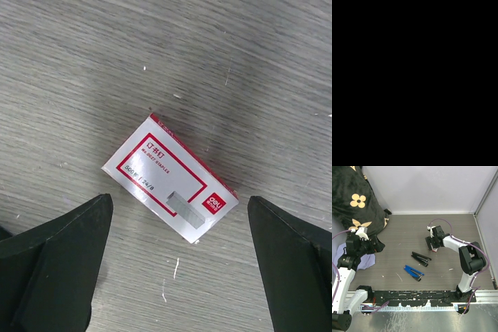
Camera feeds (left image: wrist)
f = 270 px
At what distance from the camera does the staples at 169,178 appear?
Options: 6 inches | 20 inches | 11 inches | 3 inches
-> 6 inches
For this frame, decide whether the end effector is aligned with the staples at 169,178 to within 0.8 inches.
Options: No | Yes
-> Yes
